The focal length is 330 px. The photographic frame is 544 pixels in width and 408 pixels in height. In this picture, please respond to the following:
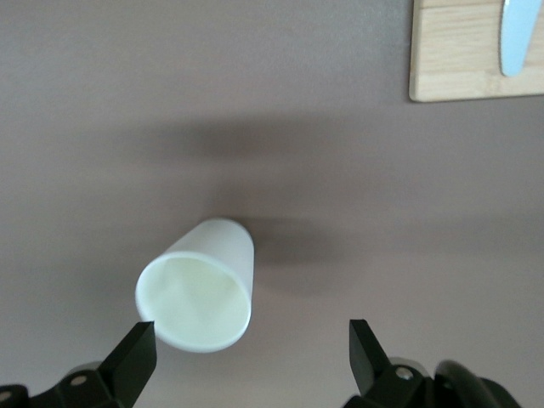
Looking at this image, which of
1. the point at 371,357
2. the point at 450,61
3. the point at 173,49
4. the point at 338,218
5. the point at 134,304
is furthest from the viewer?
the point at 134,304

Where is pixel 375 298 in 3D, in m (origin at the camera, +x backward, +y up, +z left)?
(-0.291, -0.083, -0.090)

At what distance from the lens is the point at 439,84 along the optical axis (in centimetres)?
21.5

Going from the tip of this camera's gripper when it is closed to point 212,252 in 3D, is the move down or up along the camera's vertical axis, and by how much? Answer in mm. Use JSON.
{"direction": "up", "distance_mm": 30}

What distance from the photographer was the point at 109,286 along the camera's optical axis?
31.5 cm

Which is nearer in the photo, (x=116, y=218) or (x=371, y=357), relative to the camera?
(x=371, y=357)

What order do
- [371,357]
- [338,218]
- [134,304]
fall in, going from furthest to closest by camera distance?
[134,304]
[338,218]
[371,357]

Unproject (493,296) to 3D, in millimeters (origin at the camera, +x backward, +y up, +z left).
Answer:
(-279, -78, -188)

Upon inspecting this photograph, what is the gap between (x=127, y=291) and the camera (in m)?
0.315

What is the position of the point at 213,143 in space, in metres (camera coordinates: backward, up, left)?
(-0.256, 0.048, 0.047)

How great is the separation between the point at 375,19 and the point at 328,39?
0.106 feet

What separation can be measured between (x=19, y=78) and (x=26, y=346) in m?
0.280

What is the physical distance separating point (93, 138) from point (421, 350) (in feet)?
1.131

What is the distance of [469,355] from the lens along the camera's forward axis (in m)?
0.303

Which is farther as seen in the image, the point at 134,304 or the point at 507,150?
the point at 134,304

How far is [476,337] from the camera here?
0.971ft

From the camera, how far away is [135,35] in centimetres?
23.4

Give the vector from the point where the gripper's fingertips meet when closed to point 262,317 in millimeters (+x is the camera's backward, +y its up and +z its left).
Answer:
(-146, -46, 0)

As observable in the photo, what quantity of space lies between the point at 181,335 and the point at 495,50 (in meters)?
0.278

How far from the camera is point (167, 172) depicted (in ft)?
0.879

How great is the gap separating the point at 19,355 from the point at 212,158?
0.323 m

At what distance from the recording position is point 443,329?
296 millimetres

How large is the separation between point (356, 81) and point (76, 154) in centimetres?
23.0

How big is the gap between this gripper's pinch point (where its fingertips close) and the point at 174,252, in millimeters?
70

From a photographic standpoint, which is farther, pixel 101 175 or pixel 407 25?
pixel 101 175

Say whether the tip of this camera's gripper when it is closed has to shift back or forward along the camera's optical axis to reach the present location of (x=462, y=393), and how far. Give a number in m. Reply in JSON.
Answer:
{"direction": "back", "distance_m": 0.071}

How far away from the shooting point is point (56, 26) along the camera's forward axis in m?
0.236
